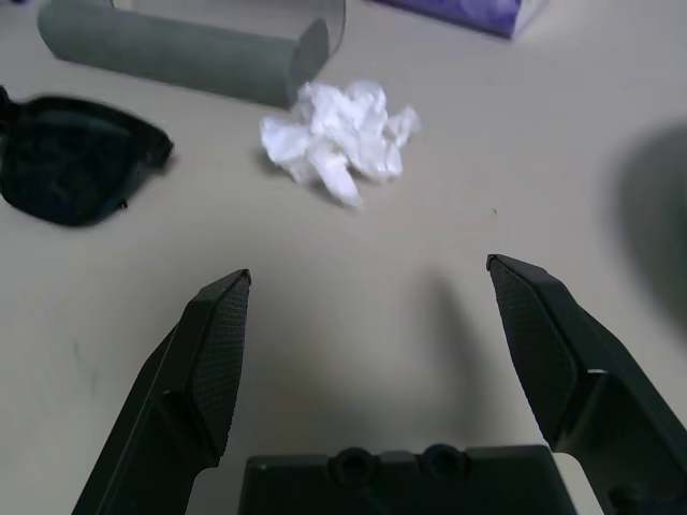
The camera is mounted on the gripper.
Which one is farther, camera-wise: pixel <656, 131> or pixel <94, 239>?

I'd go with pixel <656, 131>.

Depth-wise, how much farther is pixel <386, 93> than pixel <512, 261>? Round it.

0.11 m more distance.

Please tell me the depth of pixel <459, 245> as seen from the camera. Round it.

I'd estimate 0.17 m.

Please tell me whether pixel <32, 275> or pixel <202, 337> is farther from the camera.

It would be pixel <32, 275>.

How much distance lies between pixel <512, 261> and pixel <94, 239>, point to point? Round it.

That's roughly 0.16 m.

